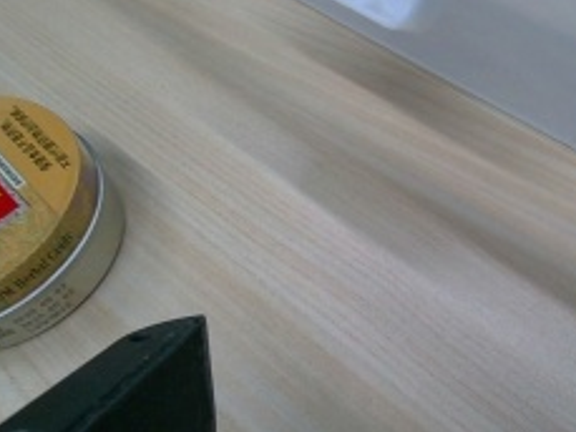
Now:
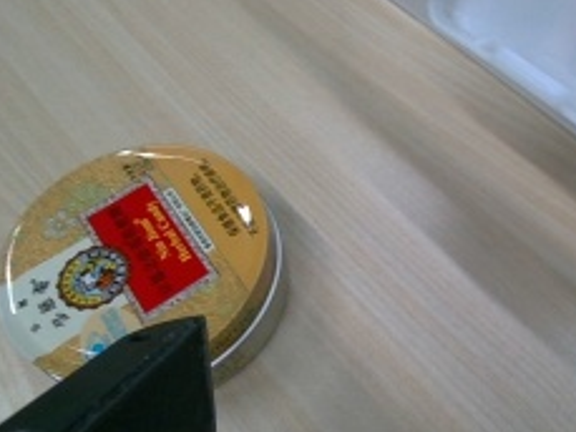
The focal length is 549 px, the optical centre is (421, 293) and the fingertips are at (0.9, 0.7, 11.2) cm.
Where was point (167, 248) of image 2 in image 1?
out of view
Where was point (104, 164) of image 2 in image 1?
out of view
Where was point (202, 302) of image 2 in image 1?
[12, 233]
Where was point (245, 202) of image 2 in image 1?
[57, 139]
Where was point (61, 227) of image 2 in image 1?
out of view
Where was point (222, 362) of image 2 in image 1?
[46, 295]
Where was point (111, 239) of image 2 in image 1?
out of view
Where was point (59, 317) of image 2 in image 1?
out of view
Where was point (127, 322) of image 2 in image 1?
out of view
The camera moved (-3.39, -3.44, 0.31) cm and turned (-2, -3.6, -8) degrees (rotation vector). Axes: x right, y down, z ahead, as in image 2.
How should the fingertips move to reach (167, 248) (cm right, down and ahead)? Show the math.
In image 1: out of view, so can't triangulate
Estimated depth ≈ 14.0 cm
Right of the camera = (x − centre x) × depth / focal length = (167 − 421) × 14.0 / 549 = -6.5 cm
Down from the camera = (y − centre y) × depth / focal length = (248 − 293) × 14.0 / 549 = -1.1 cm
Offset = (right, down, depth) − fingertips = (-6.5, -1.1, 14.0) − (0.9, 0.7, 11.2) = (-7.4, -1.8, 2.8) cm
Would closing now pinch that exact spot? no
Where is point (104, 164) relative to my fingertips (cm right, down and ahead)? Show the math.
In image 1: out of view, so can't triangulate
Estimated depth ≈ 15.1 cm
Right of the camera = (x − centre x) × depth / focal length = (104 − 421) × 15.1 / 549 = -8.7 cm
Down from the camera = (y − centre y) × depth / focal length = (164 − 293) × 15.1 / 549 = -3.5 cm
Offset = (right, down, depth) − fingertips = (-8.7, -3.5, 15.1) − (0.9, 0.7, 11.2) = (-9.6, -4.2, 3.9) cm
Would closing now pinch that exact spot? no
